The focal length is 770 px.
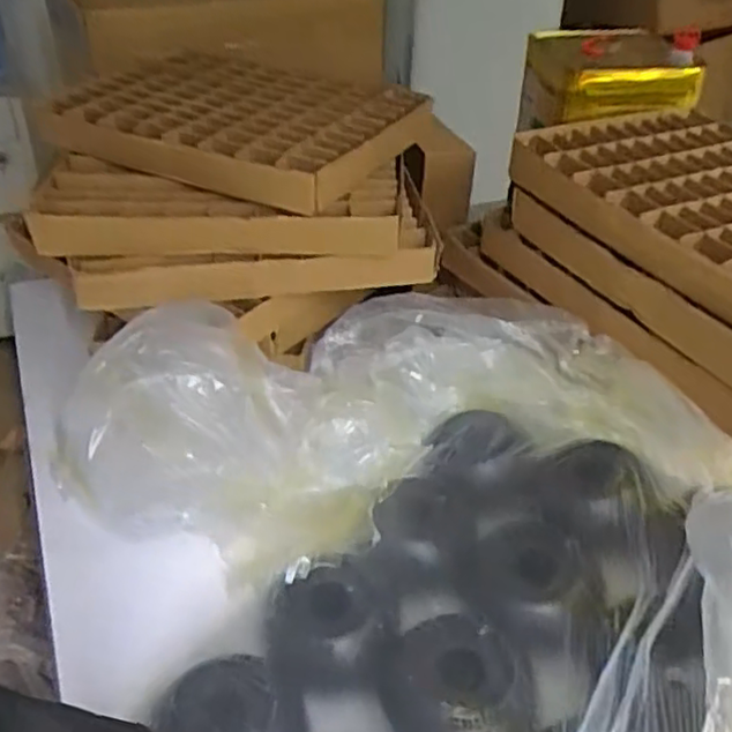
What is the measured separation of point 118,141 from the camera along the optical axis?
1.008 metres

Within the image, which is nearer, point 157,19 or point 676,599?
point 676,599

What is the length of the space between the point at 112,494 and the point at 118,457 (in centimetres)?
3.9

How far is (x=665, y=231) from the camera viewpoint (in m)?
0.822

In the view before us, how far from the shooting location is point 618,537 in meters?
0.806

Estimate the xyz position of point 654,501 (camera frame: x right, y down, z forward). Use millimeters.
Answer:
(286, 135, 763)

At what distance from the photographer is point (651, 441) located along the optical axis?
859 mm

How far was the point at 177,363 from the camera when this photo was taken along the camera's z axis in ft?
2.682

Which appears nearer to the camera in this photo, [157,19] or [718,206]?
[718,206]

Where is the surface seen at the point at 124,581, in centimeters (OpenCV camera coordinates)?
(-26.9, 23.9, 85.4)

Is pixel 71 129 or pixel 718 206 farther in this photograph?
pixel 71 129

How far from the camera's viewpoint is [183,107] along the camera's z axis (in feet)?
3.628

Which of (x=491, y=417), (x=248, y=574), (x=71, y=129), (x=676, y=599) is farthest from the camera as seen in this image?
(x=71, y=129)

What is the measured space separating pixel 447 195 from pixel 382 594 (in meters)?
0.746

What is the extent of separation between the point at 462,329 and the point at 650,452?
0.260 meters

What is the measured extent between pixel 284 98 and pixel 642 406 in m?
0.648

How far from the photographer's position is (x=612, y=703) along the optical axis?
1.917 feet

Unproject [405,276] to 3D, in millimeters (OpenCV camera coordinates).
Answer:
(52, -117, 1002)

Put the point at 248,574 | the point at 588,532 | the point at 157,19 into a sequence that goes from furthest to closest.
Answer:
the point at 157,19 > the point at 248,574 > the point at 588,532

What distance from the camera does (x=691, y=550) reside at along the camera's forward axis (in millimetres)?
678

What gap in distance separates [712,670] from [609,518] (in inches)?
10.40

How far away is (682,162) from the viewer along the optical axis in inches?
36.71

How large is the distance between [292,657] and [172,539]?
25.7cm
